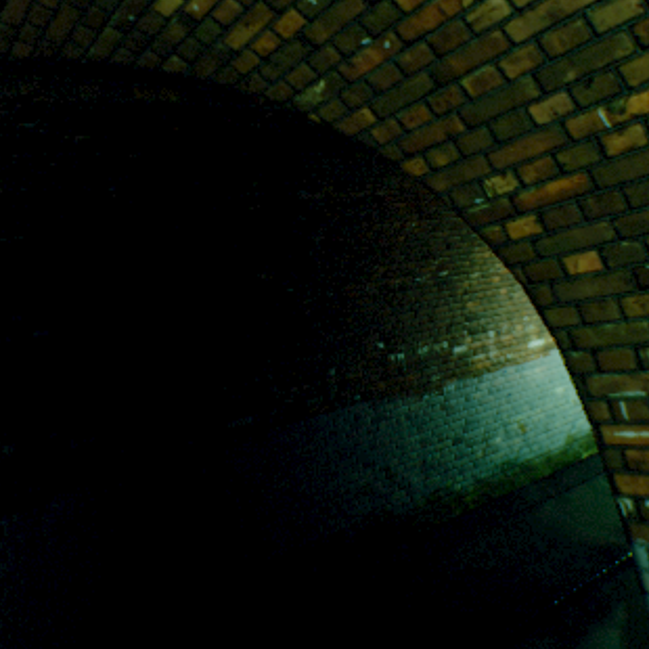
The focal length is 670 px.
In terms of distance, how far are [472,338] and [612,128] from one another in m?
7.09

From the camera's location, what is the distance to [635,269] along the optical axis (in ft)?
7.68

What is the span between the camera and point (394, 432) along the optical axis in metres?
8.14

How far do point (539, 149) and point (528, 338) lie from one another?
787cm

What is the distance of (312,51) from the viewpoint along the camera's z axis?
8.08 feet

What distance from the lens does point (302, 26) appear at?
238cm

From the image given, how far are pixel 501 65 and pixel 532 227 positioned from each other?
0.62m

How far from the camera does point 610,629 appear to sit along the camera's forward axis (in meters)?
6.76

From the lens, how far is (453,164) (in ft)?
8.41

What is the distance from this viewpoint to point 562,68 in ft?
6.85

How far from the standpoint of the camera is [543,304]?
2.65 metres

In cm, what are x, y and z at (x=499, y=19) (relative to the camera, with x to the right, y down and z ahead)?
(53, -95, 206)

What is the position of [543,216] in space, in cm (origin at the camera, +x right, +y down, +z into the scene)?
(78, -40, 247)

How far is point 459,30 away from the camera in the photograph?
2.15 metres

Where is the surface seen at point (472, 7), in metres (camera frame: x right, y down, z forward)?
(0.45, -0.99, 2.07)
